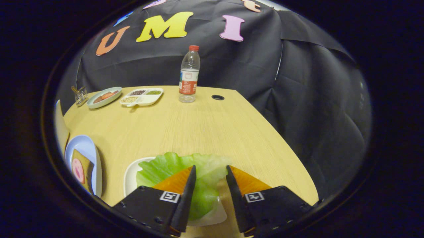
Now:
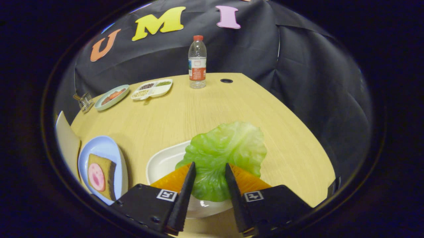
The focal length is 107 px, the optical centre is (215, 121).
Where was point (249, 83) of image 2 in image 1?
[240, 102]
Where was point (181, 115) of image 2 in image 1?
[161, 129]
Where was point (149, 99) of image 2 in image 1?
[136, 107]
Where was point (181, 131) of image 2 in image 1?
[157, 147]
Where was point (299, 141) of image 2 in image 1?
[284, 169]
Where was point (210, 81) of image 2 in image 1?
[201, 96]
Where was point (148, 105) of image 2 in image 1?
[134, 113]
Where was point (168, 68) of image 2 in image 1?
[164, 77]
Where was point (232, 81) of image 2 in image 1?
[223, 98]
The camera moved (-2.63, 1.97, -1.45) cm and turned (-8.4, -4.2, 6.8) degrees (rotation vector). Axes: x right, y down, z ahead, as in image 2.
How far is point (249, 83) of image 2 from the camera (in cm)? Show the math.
In image 1: (240, 102)
Lens distortion: too large to triangulate
Depth ≈ 45.5 cm
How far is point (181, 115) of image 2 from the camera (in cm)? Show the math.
In image 1: (161, 129)
Lens distortion: too large to triangulate
Depth ≈ 26.4 cm
